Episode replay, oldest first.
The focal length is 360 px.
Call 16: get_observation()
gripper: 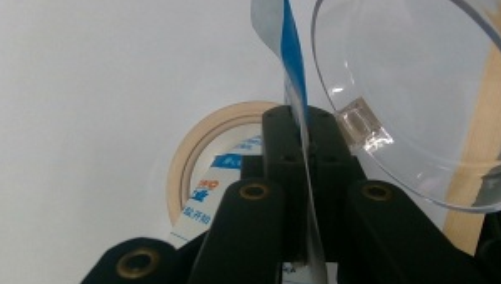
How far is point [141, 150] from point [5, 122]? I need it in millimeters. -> 97 mm
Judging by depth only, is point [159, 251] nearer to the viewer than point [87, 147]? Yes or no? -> yes
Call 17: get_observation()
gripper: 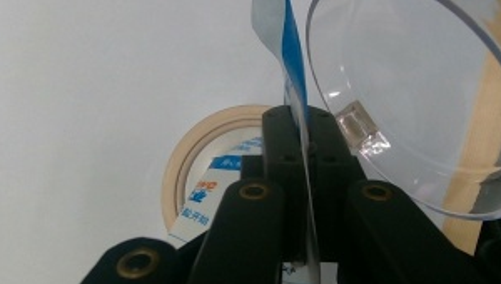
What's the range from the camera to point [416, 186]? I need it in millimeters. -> 124 mm
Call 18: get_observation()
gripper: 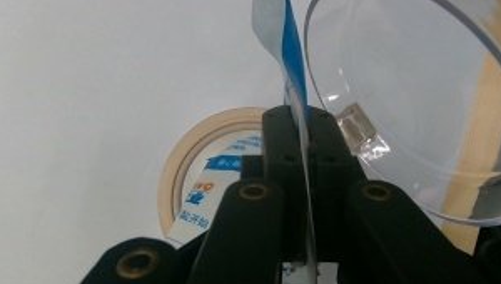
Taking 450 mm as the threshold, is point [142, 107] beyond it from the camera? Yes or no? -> no
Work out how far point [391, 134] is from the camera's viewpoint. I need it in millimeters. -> 135 mm
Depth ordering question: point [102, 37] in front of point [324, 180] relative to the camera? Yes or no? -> no
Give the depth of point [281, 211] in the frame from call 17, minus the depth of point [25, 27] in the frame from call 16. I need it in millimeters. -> -192 mm
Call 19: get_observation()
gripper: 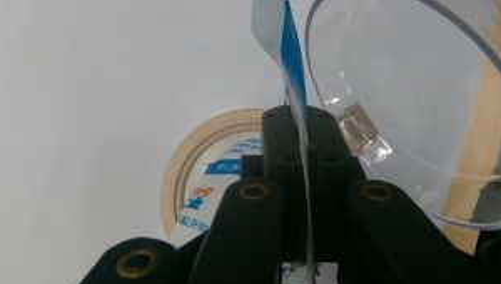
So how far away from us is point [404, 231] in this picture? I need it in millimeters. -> 64 mm
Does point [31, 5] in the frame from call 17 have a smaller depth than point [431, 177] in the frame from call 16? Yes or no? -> no
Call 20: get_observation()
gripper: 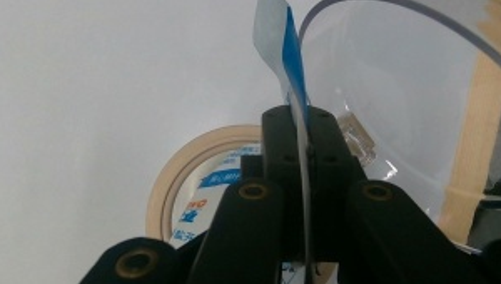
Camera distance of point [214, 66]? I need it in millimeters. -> 241 mm
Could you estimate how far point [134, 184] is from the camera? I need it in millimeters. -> 238 mm
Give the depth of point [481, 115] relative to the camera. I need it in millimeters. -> 241 mm
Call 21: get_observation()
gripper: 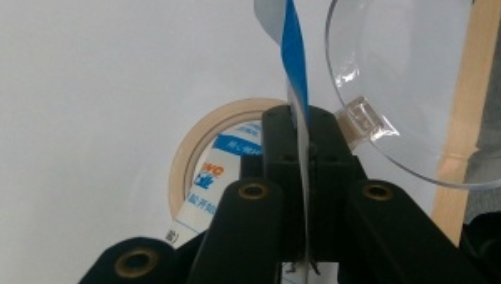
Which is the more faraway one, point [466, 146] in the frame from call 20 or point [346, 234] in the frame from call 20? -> point [466, 146] in the frame from call 20
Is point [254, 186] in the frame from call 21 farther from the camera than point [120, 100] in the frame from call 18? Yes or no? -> no
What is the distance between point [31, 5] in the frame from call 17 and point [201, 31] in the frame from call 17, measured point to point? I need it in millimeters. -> 122 mm
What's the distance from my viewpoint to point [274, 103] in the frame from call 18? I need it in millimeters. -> 252 mm
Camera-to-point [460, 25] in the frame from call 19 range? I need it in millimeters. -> 66 mm
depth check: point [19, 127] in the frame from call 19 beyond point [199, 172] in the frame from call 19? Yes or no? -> yes
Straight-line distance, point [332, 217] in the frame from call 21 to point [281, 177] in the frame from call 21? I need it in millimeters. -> 16 mm
